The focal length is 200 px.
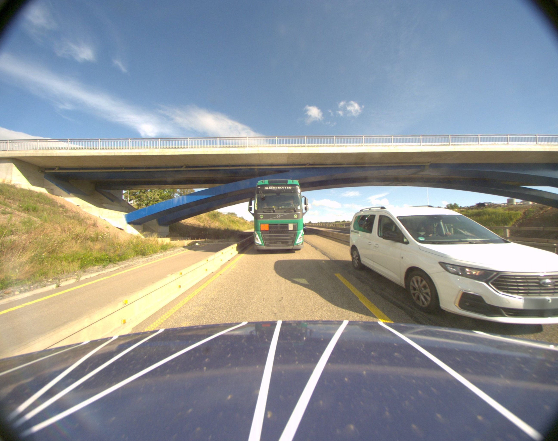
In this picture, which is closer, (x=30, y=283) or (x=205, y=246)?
(x=30, y=283)

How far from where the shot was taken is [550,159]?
1810 centimetres

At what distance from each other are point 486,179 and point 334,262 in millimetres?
28593

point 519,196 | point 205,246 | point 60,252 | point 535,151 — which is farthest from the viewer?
point 519,196

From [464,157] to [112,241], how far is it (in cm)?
2740

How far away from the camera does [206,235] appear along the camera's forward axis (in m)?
29.6

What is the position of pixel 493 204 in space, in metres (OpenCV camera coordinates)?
(51.77, -4.51, 47.42)

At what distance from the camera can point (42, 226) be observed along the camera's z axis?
888 centimetres

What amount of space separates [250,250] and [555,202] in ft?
128

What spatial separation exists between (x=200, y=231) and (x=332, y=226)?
2798cm

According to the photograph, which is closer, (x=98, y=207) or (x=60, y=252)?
(x=60, y=252)

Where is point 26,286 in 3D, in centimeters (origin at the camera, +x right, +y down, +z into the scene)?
(-706, 176, 545)

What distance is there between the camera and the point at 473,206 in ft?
179

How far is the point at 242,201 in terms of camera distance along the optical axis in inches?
965

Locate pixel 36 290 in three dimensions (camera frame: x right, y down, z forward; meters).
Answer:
(-6.59, 1.83, 5.31)

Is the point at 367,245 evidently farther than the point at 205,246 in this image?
No

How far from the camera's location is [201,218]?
35722 millimetres

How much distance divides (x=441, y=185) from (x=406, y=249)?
2854cm

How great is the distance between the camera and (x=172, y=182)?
75.9 feet

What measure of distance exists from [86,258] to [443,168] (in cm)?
2664

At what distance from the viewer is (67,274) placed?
634 cm

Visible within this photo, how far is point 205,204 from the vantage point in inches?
934

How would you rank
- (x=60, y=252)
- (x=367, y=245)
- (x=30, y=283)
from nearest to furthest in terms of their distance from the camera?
(x=367, y=245)
(x=30, y=283)
(x=60, y=252)
